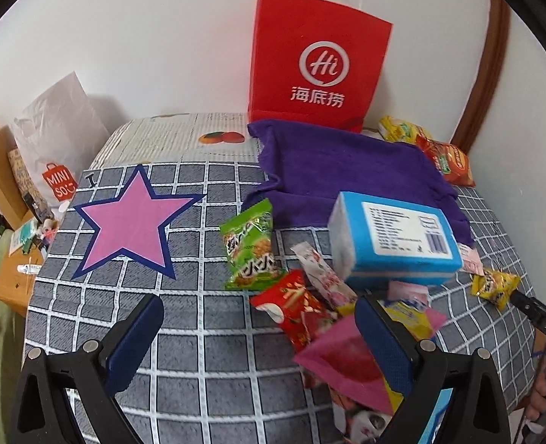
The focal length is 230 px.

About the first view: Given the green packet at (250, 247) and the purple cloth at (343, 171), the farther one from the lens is the purple cloth.
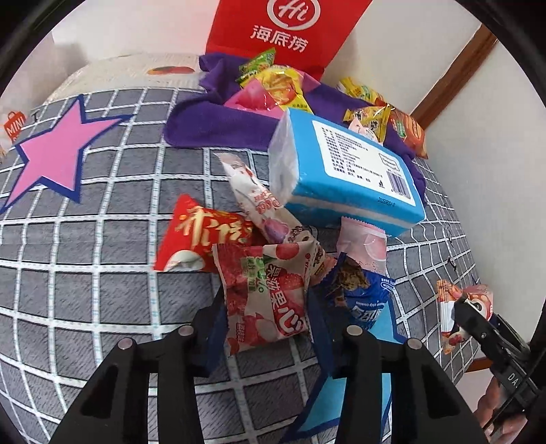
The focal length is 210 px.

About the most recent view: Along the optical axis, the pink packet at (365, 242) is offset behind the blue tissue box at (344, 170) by 2 centimetres.
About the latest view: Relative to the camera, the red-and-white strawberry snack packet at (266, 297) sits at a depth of 11 centimetres.
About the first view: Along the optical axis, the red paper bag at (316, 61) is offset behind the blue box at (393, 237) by 10 centimetres.
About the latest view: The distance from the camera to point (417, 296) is 19 centimetres.
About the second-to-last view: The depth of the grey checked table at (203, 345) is 17 centimetres.
